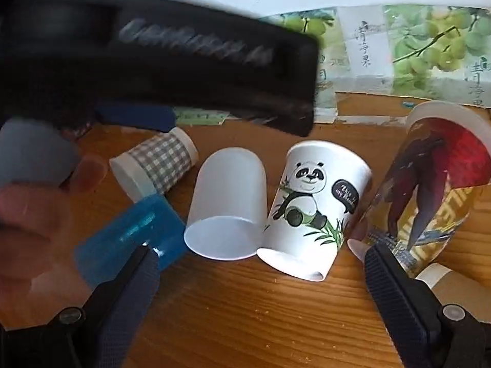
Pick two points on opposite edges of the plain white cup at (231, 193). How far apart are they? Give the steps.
Real size: about 10.1 cm
Edge pixels: (217, 259), (242, 148)
Size in pixels = sqrt((242 - 217)^2 + (259 - 148)^2) = 114 px
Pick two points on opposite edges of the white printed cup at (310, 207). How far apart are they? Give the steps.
Real size: about 5.5 cm
Edge pixels: (276, 193), (348, 224)
Size in pixels = sqrt((348 - 276)^2 + (224 - 193)^2) = 78 px
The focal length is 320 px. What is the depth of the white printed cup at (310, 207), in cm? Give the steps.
Depth = focal length * real size / size in pixels = 320 * 5.5 / 78 = 22.6 cm
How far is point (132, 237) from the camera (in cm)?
24.6
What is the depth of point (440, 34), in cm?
30.9
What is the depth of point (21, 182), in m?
0.079
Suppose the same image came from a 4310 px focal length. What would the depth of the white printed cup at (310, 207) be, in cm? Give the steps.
Depth = focal length * real size / size in pixels = 4310 * 5.5 / 78 = 303.9 cm
